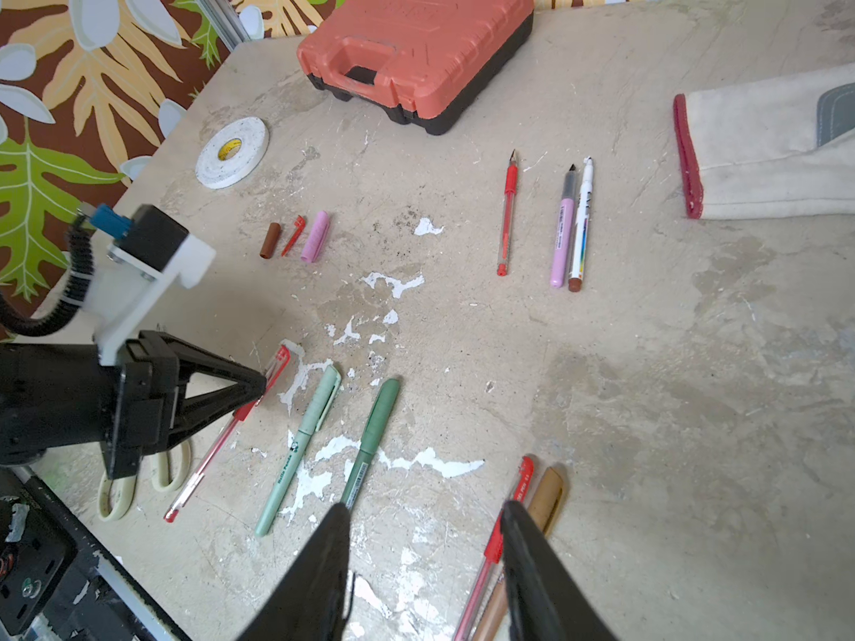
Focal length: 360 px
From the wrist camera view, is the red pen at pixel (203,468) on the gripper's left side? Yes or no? Yes
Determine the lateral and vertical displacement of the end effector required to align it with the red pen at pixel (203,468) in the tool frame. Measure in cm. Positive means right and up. (-19.9, -18.0)
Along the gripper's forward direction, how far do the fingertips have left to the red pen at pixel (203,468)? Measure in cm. 18.1
